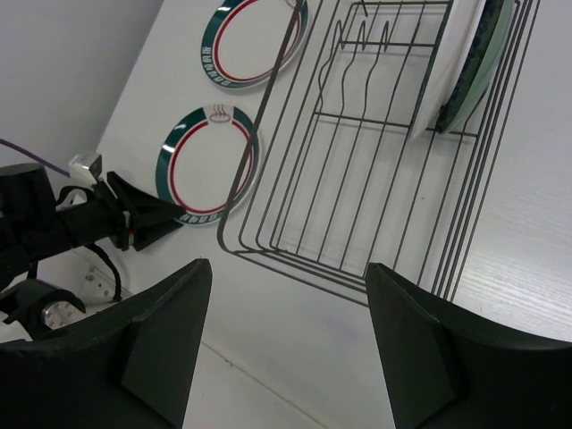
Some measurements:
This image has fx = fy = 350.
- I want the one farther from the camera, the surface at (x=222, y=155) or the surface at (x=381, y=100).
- The surface at (x=222, y=155)
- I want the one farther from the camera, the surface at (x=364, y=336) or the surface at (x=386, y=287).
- The surface at (x=364, y=336)
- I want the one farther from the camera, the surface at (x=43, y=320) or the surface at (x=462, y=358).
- The surface at (x=43, y=320)
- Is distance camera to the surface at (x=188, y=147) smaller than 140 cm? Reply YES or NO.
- YES
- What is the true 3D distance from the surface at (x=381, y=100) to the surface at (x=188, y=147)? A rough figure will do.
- About 32 cm
